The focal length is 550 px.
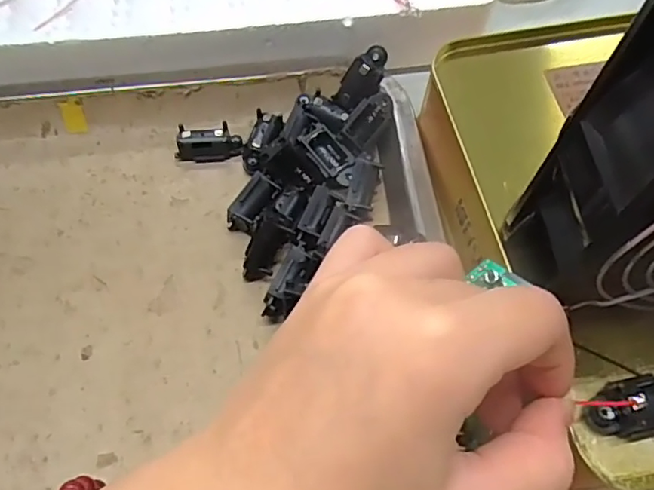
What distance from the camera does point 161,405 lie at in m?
0.232

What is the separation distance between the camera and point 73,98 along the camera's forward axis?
289mm

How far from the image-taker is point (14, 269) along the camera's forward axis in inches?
10.27

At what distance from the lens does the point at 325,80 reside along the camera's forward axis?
0.986 ft

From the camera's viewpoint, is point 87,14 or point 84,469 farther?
point 87,14

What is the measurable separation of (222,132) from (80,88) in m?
0.083

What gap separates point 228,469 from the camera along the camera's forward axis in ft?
0.454

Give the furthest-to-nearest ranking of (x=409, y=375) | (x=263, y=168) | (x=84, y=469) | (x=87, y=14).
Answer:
(x=87, y=14) > (x=263, y=168) > (x=84, y=469) > (x=409, y=375)

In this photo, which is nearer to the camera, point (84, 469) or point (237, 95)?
point (84, 469)

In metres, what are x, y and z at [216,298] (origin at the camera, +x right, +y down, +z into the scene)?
(-0.052, 0.025, 0.255)

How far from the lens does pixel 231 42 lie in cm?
28.8

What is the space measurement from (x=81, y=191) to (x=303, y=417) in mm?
202

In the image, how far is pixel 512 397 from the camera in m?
0.177

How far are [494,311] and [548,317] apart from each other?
0.020 metres

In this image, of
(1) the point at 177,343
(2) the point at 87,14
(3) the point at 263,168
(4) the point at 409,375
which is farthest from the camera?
(2) the point at 87,14

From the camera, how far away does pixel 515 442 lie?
6.18 inches

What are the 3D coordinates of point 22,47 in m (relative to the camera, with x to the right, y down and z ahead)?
(-0.156, -0.102, 0.272)

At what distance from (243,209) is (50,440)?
0.428 ft

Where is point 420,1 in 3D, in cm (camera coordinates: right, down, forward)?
(5.1, -13.3, 30.3)

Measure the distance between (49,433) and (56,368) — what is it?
2.8 centimetres

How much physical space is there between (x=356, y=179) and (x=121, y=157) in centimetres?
12.9

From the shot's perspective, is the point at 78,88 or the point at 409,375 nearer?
the point at 409,375

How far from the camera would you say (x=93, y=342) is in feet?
0.803
